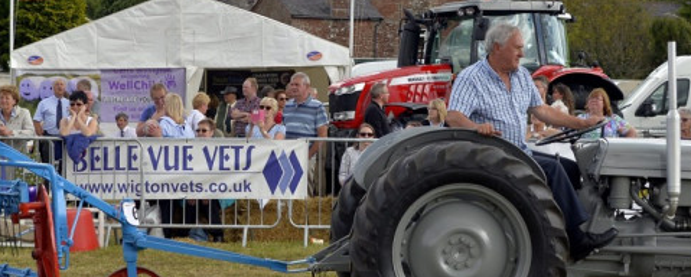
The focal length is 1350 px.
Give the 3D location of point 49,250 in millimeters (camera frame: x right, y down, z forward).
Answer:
(-1498, 565, 6763)

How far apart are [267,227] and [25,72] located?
833cm

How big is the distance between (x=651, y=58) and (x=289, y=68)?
1550 inches

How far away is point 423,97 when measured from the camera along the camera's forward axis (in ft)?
54.9

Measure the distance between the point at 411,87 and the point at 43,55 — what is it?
21.4 feet

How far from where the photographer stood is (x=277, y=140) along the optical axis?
13.5 meters

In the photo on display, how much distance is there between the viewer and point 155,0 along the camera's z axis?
2110 cm

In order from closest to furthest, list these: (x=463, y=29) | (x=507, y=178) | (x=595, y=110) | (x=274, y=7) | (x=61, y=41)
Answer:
1. (x=507, y=178)
2. (x=595, y=110)
3. (x=463, y=29)
4. (x=61, y=41)
5. (x=274, y=7)

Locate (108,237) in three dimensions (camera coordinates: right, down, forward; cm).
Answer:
(-237, 99, 1345)

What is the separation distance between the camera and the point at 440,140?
7.48 metres

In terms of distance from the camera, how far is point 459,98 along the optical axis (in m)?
7.60

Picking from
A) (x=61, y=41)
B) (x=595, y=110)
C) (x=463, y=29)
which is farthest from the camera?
(x=61, y=41)

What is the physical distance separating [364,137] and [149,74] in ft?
25.7

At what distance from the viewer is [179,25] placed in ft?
68.2

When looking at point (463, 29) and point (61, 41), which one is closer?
point (463, 29)

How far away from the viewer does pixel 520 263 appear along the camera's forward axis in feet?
23.5

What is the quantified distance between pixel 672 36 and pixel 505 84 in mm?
46994

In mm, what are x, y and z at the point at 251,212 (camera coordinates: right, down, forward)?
(-953, 755, 13706)

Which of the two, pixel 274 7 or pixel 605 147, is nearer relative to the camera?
pixel 605 147

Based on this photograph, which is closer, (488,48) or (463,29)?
(488,48)

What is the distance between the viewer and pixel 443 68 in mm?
16988

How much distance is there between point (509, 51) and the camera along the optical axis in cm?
748

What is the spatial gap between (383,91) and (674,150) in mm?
8014
